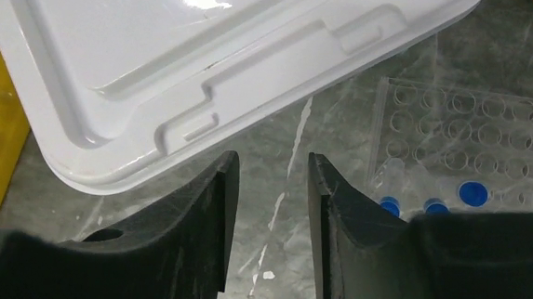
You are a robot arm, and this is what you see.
Q: What left-right shift would put the TCP in line with the vial rack located at <507, 135> (m)?
A: right: 0.164 m
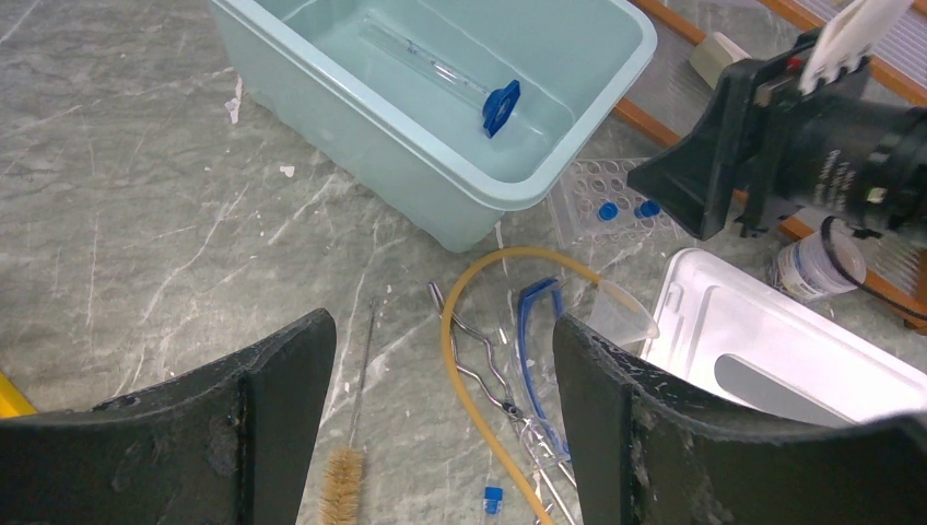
Q: What left-right shift would put the TCP in line with the brush located at <341, 487> (m)?
A: left: 0.073 m
